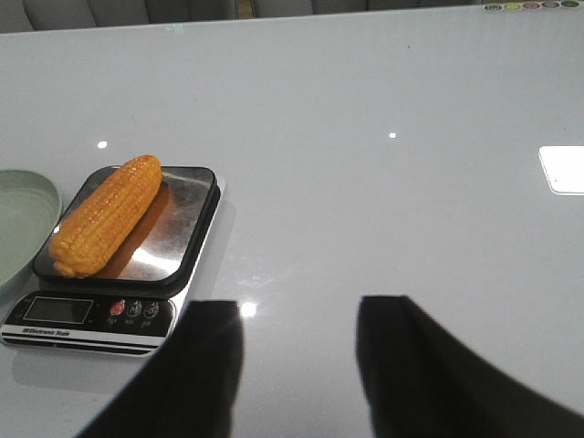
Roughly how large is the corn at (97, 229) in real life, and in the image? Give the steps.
Real size ≈ 12.6 cm
Edges: (57, 270), (160, 167)
Apparent size = √((160 - 57)² + (270 - 167)²) = 146 px
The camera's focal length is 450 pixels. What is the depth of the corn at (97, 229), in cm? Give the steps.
Depth = focal length · real size / apparent size = 450 · 12.6 / 146 = 38.8 cm
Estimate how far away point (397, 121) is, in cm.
53.6
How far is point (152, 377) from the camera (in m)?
0.090
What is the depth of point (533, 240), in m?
0.393
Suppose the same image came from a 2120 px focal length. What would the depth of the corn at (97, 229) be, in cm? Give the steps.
Depth = focal length · real size / apparent size = 2120 · 12.6 / 146 = 183.0 cm
